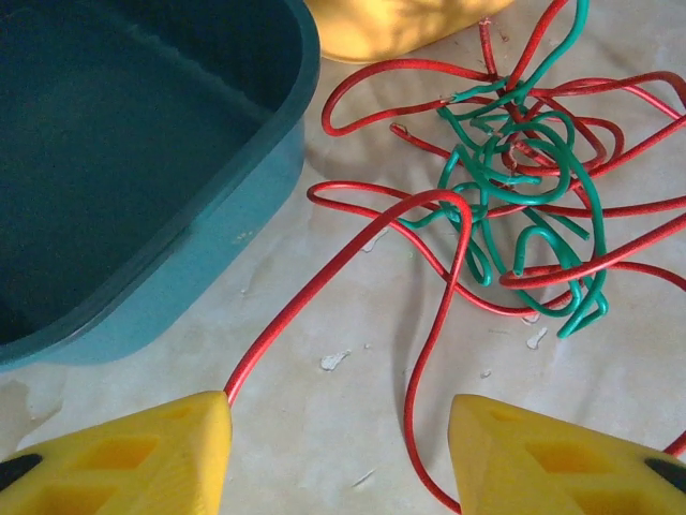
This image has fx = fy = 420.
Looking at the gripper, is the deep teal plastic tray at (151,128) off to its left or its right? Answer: Left
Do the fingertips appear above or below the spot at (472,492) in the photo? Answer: Above
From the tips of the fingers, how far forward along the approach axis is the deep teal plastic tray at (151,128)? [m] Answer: 0.139 metres
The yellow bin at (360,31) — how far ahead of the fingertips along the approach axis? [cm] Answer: 14.3 centimetres
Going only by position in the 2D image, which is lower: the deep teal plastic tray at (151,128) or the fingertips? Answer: The fingertips
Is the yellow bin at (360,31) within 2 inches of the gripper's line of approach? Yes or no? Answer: No
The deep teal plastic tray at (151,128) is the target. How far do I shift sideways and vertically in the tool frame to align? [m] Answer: 0.090 metres left, then 0.041 metres up
